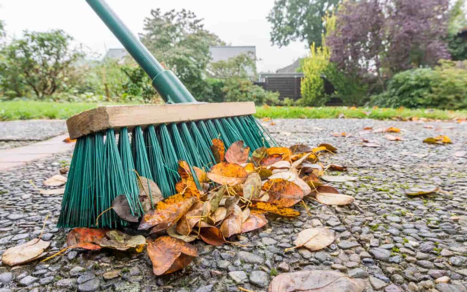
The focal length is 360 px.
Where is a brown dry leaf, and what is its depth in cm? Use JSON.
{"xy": [167, 211], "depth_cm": 40.2}
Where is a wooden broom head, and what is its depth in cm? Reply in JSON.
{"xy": [151, 115], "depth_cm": 49.1}
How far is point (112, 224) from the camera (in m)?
0.416
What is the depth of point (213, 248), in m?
0.377
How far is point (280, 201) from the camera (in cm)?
44.4
